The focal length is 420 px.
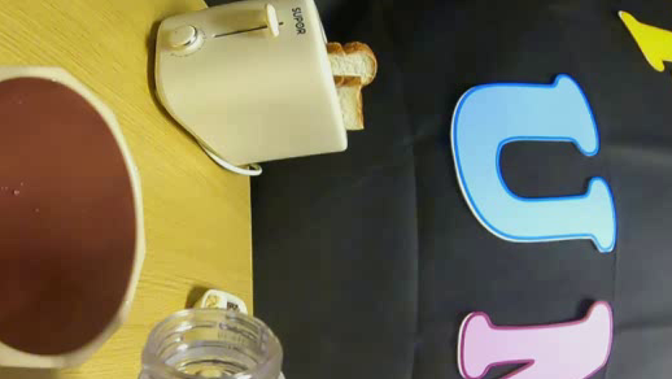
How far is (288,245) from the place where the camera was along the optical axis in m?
0.62

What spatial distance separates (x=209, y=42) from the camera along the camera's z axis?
1.121 feet

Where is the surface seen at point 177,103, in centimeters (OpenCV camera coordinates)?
(-13.3, -9.1, 34.9)

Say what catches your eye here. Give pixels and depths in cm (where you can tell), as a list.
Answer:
- cup [25, 217]
- cream toaster [256, 78]: 34.0 cm

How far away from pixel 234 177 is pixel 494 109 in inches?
17.23

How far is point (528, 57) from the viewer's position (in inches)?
27.33

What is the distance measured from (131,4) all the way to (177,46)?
0.321 ft

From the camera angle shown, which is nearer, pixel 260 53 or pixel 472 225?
pixel 260 53

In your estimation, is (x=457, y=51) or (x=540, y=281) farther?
(x=457, y=51)

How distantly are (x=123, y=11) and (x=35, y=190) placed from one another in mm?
322

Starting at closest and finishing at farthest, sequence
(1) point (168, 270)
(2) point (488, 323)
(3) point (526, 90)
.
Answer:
1. (1) point (168, 270)
2. (2) point (488, 323)
3. (3) point (526, 90)

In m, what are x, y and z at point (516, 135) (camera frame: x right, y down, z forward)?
(0.298, -0.110, 0.644)

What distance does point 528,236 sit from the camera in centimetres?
59.4

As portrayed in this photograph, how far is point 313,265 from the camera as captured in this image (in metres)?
0.61

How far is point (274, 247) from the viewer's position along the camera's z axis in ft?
2.03

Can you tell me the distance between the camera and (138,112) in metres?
0.34

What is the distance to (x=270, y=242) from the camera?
0.62 metres

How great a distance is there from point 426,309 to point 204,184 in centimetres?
36.0
